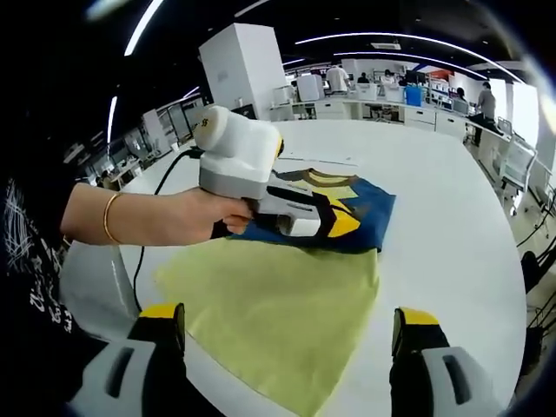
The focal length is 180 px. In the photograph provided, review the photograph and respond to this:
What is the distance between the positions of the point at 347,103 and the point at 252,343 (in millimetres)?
2591

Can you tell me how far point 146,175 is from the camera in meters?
1.112

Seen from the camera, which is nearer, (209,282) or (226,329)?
(226,329)

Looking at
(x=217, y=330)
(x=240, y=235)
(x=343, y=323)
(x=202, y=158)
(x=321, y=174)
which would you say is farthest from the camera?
(x=321, y=174)

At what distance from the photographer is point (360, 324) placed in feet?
0.579

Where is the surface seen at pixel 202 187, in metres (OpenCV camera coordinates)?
(-0.074, -0.032, 0.148)

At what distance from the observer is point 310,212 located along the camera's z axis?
0.177 m

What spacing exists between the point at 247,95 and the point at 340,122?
2.270 m

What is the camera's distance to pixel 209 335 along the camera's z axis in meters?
0.198

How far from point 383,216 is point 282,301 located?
216 millimetres

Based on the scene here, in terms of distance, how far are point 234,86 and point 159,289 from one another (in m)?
3.173

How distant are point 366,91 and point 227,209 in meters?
2.365

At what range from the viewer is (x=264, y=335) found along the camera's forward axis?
19.1cm

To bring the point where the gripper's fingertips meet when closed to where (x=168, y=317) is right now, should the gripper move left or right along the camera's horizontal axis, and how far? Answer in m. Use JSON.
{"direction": "left", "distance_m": 0.074}

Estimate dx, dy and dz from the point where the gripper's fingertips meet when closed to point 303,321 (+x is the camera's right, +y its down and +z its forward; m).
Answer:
(0.010, 0.062, 0.070)

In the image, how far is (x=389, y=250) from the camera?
242mm

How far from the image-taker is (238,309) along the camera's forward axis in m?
0.225

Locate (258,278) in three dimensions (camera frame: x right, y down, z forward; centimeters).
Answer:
(-4.1, 8.1, 25.9)

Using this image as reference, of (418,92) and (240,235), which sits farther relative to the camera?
(418,92)

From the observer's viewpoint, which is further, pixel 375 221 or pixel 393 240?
pixel 375 221

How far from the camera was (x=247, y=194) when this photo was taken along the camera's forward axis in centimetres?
14.9

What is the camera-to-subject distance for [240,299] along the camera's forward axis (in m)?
0.237

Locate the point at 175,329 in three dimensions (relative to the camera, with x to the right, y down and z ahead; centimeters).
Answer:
(-5.4, 5.2, 6.6)

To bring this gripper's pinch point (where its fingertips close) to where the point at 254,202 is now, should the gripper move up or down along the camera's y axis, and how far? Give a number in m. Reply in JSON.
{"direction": "up", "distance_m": 0.073}

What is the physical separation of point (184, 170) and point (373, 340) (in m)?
0.960

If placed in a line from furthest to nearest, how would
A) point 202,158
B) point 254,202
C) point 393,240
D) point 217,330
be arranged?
point 393,240, point 217,330, point 254,202, point 202,158

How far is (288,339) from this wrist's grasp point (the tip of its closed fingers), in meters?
0.098
